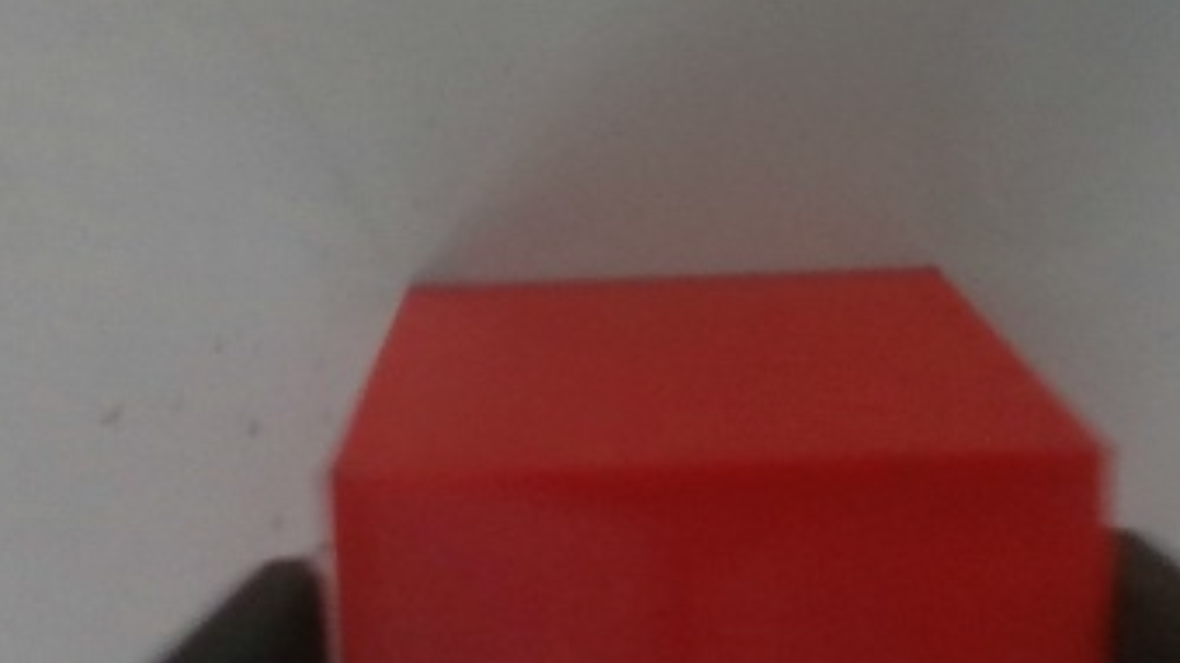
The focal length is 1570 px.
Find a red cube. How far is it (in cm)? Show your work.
Position in the image: (727, 553)
Opposite edges: (338, 577), (1108, 577)
Size in pixels = 1108 - 338 = 770 px
True size: about 5.2 cm
Distance from the camera = focal length * true size / size in pixels = 1570 * 5.2 / 770 = 10.6 cm
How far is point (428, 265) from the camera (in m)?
0.145
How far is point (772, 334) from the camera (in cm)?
12.9
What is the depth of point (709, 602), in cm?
10.1
